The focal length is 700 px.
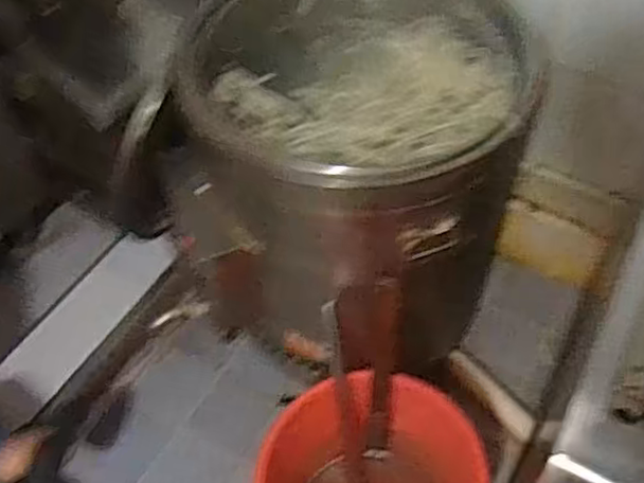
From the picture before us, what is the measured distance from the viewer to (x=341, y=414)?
1239 millimetres

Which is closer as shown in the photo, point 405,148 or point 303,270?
point 405,148

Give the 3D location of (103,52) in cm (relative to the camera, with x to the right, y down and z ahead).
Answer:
(-42.2, -36.8, 140.5)

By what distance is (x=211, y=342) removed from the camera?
148.1 centimetres

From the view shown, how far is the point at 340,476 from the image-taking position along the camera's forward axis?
48.93 inches

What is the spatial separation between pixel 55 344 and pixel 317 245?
1.785 feet

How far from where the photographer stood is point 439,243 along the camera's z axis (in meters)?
0.99

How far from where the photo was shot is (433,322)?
62.25 inches

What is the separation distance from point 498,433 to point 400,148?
0.74 m

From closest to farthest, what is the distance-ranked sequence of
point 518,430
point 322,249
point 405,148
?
point 405,148
point 322,249
point 518,430

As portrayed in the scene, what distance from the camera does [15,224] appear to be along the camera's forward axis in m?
1.59

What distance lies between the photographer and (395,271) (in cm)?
111.7

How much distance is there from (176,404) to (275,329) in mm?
281

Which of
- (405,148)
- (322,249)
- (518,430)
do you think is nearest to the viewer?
(405,148)

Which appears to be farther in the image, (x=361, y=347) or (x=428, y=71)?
(x=361, y=347)

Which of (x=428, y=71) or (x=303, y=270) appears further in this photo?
(x=303, y=270)

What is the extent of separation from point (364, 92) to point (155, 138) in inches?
14.55

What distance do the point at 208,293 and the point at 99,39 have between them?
541mm

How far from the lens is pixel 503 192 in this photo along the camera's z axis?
4.847 feet

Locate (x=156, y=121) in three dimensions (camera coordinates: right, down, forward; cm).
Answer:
(-26.5, -19.4, 115.9)

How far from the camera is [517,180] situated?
4.818ft

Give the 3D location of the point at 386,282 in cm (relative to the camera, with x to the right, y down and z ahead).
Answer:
(10.6, 6.6, 113.5)

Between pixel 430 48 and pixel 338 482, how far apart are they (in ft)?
2.48
